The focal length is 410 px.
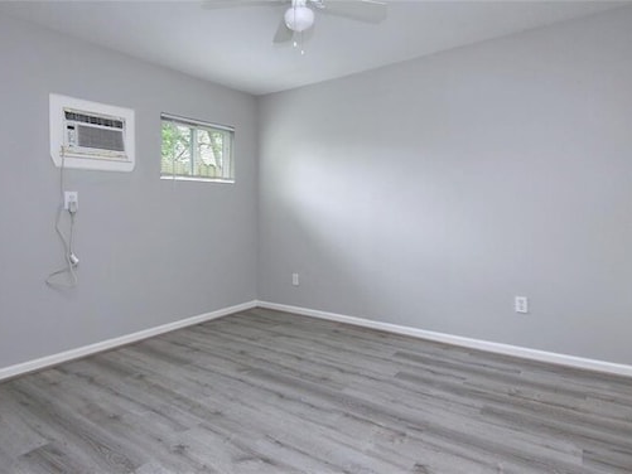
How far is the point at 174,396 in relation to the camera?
2428 millimetres

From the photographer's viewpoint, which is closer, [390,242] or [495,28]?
[495,28]

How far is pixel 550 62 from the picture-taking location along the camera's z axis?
288 cm

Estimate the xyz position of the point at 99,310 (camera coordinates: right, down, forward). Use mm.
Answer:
(-1729, 587, 3230)

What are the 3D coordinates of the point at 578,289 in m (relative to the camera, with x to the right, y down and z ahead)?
(1.81, 0.36, 2.84)

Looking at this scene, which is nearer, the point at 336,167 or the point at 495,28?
the point at 495,28

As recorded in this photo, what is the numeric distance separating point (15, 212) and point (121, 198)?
2.52ft

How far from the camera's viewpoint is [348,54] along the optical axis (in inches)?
133

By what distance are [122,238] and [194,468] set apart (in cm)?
219

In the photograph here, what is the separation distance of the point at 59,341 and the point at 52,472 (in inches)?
59.2

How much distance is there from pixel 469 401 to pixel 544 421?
38cm

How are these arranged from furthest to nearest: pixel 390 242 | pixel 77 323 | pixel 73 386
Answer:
pixel 390 242 > pixel 77 323 > pixel 73 386

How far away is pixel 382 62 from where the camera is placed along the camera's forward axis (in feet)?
11.7

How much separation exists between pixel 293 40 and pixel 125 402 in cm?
253

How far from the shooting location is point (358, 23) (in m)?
2.81

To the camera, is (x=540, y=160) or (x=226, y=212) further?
(x=226, y=212)

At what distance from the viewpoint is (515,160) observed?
3.04m

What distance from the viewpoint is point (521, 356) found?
3.06 m

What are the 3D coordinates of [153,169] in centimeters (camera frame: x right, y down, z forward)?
(-144, -60, 359)

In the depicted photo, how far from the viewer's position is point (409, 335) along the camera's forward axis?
11.7 feet

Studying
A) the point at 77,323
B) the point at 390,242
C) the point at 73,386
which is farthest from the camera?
the point at 390,242

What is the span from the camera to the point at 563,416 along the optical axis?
2.18 m

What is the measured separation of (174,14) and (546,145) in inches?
106
